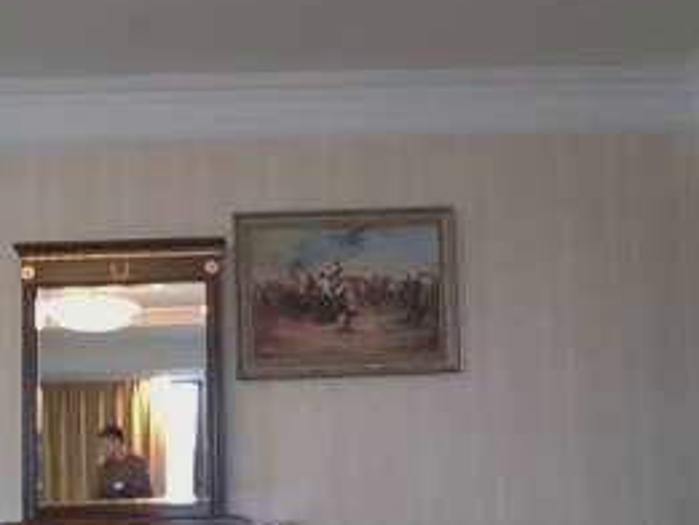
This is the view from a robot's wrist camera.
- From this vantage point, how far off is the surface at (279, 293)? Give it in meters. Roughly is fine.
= 3.8
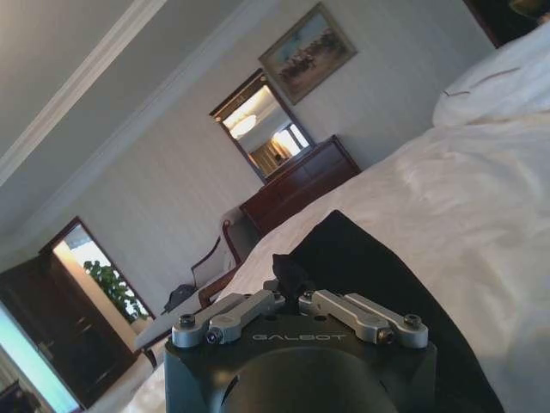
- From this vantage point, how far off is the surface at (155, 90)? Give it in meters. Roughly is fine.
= 3.7
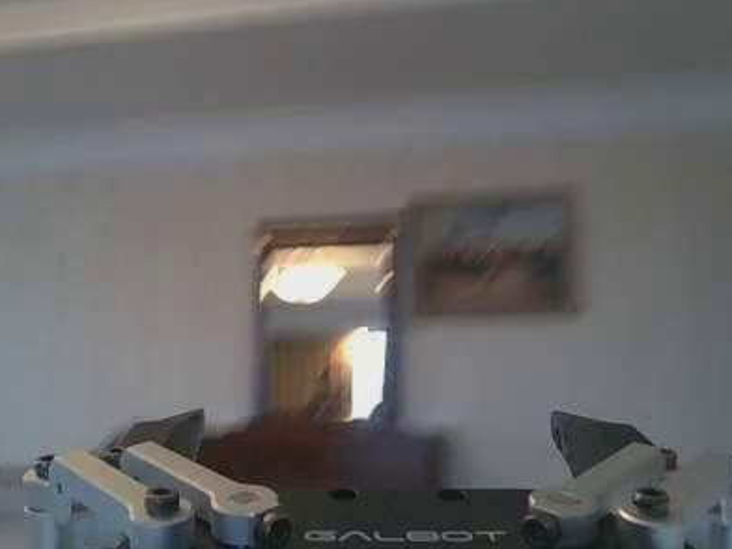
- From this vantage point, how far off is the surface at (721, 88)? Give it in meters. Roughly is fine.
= 3.4
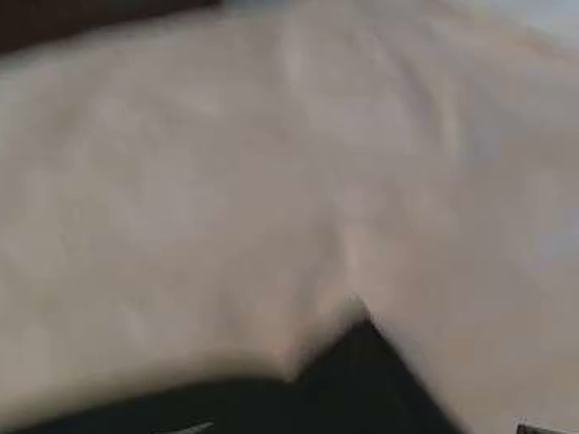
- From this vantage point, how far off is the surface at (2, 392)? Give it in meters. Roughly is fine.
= 0.4
